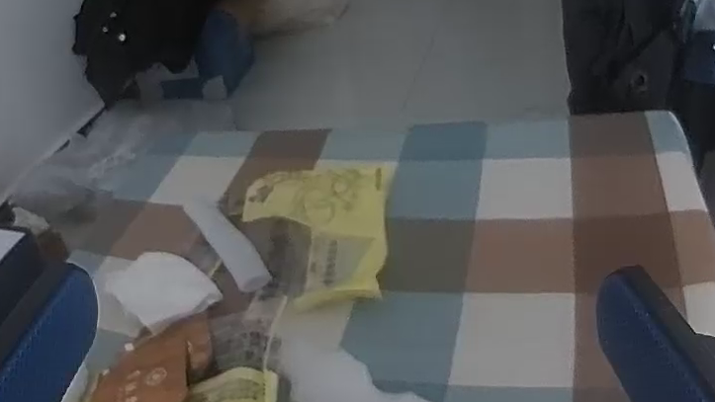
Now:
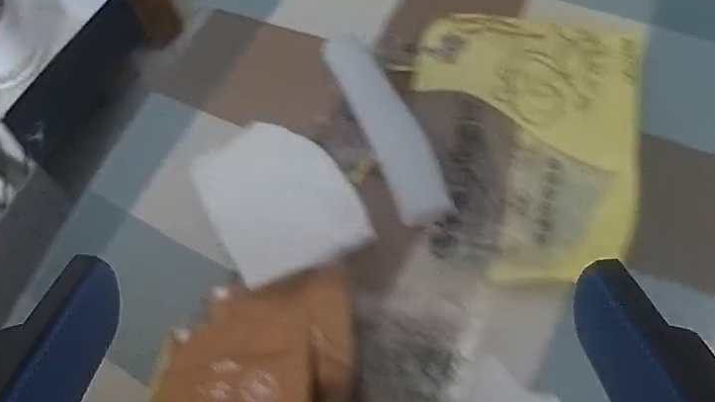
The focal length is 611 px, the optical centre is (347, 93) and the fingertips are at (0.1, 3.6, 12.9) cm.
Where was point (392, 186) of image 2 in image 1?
[232, 273]
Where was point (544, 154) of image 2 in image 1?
[326, 239]
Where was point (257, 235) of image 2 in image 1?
[151, 306]
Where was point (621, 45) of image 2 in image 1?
[374, 172]
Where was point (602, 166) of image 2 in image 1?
[363, 236]
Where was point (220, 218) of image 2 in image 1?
[125, 299]
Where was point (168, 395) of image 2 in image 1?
out of view
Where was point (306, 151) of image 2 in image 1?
[176, 262]
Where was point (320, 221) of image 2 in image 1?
[189, 294]
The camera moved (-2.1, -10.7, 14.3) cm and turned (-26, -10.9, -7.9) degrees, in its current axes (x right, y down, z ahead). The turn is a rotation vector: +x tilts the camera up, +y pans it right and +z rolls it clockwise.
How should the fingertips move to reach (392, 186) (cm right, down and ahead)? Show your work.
Same point in image 1: (232, 273)
Lens distortion: small
Without the rotation = (232, 273) rotated by (26, 10.9, 7.9) degrees = (349, -20)
Disparity in y = -20 − 186 = -206 px
Pixels from centre = -20 − 93 = -113 px
Depth = (focal length × move down − pixels from centre × move ahead) / disparity = (611 × (-10.7) − (-113) × 14.3) / (-206) = (-6537.7 − (-1615.9)) / (-206) = -4921.8 / (-206) = 23.9 cm
Right of the camera = (x − centre x) × depth / focal length = (392 − 347) × 23.9 / 611 = 1.8 cm
Down from the camera = (y − centre y) × depth / focal length = (186 − 93) × 23.9 / 611 = 3.6 cm
Offset = (right, down, depth) − fingertips = (1.8, 3.6, 23.9) − (0.1, 3.6, 12.9) = (1.7, 0.0, 11.0) cm
Between the fingers? no
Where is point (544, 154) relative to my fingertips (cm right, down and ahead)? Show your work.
Same point in image 1: (326, 239)
Lens distortion: small
Without the rotation = (326, 239) rotated by (26, 10.9, 7.9) degrees = (444, -39)
Disparity in y = -39 − 154 = -193 px
Pixels from centre = -39 − 93 = -132 px
Depth = (focal length × move down − pixels from centre × move ahead) / disparity = (611 × (-10.7) − (-132) × 14.3) / (-193) = (-6537.7 − (-1887.6)) / (-193) = -4650.1 / (-193) = 24.1 cm
Right of the camera ≈ 8.1 cm
Down from the camera ≈ 2.5 cm
Offset = (right, down, depth) − fingertips = (8.1, 2.5, 24.1) − (0.1, 3.6, 12.9) = (8.0, -1.1, 11.2) cm
Between the fingers? no
